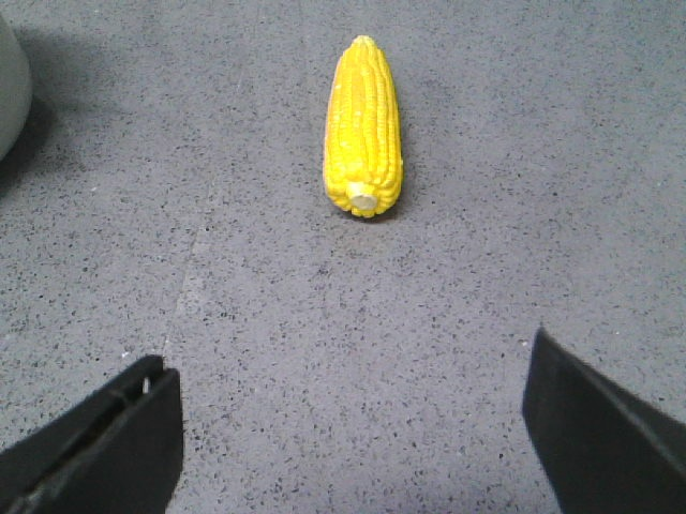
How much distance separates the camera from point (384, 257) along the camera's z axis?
1.090ft

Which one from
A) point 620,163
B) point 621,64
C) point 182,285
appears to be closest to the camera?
point 182,285

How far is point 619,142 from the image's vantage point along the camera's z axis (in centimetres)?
39.4

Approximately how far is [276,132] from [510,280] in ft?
0.670

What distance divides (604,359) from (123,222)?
0.995 ft

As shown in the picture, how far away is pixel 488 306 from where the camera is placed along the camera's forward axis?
0.310 m

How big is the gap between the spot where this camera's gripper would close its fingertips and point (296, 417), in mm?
167

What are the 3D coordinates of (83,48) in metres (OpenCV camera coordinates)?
(-0.227, -0.174, 0.473)

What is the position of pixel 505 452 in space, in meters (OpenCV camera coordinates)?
(0.081, 0.102, 0.261)

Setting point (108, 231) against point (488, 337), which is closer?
point (488, 337)

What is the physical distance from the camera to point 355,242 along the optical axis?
1.114 feet

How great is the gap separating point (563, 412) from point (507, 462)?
0.181 meters

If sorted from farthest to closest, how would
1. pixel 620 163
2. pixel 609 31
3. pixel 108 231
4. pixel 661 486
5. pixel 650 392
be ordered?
1. pixel 609 31
2. pixel 620 163
3. pixel 108 231
4. pixel 650 392
5. pixel 661 486

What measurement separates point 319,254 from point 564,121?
0.224m

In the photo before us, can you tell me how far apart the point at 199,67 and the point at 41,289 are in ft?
0.762

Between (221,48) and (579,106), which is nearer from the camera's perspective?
(579,106)

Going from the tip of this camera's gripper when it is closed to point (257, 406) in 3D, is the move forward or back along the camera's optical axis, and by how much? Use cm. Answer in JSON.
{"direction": "forward", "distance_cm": 15.9}

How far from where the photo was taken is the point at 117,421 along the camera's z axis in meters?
0.089

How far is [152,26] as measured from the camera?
0.494 meters

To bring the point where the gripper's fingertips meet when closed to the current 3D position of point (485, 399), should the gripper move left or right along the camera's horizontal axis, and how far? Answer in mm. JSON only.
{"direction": "right", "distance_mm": 73}

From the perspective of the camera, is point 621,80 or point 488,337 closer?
point 488,337

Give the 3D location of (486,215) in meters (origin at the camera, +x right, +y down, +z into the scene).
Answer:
(0.098, -0.019, 0.352)

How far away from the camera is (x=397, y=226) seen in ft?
1.139

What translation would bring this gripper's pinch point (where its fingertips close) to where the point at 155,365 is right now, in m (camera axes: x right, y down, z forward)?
(-0.039, -0.008, -0.011)

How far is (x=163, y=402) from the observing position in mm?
107

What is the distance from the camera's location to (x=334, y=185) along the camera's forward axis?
325 mm

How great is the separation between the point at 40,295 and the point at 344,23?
350mm
